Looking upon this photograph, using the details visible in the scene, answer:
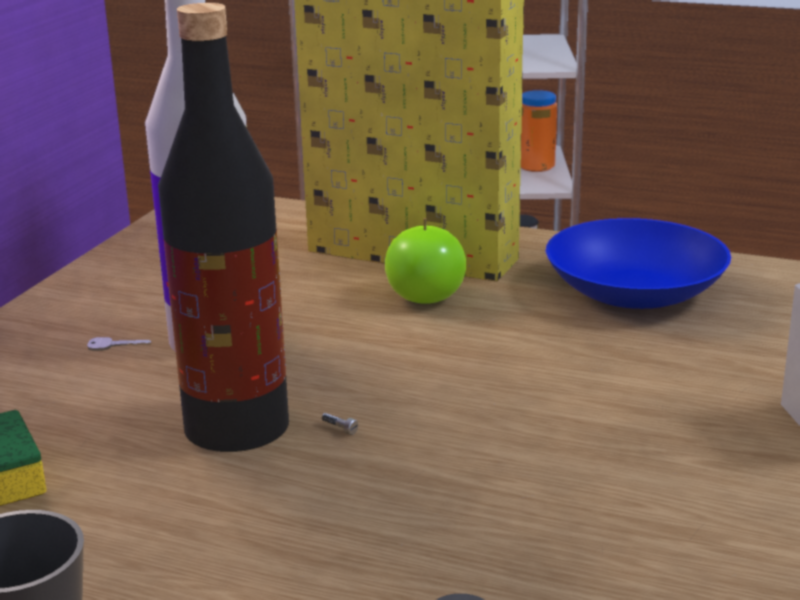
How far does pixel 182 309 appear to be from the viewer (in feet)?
2.831

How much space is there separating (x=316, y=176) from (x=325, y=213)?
3.6 centimetres

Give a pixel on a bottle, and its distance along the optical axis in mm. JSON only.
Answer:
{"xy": [221, 255], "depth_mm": 837}

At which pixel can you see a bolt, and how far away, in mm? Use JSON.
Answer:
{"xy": [344, 424], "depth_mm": 912}

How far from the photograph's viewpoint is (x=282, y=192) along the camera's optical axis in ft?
10.849

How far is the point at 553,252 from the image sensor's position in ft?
3.716

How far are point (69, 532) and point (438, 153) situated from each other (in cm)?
54.8

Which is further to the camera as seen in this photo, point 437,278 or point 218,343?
point 437,278

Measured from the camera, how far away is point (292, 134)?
12.319 ft

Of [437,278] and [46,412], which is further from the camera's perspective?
[437,278]

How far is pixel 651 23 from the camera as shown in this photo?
16.224ft

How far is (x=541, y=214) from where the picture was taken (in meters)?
3.126

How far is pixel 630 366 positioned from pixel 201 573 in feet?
1.287

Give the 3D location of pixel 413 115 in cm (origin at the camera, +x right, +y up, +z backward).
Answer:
(1.2, 16.1, -112.2)

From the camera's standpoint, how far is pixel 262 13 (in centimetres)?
525.4

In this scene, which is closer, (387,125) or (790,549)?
(790,549)

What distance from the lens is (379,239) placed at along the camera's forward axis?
3.894ft

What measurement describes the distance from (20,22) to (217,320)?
53.3 cm

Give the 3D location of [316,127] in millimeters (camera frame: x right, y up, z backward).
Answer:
(-76, 156, -1168)
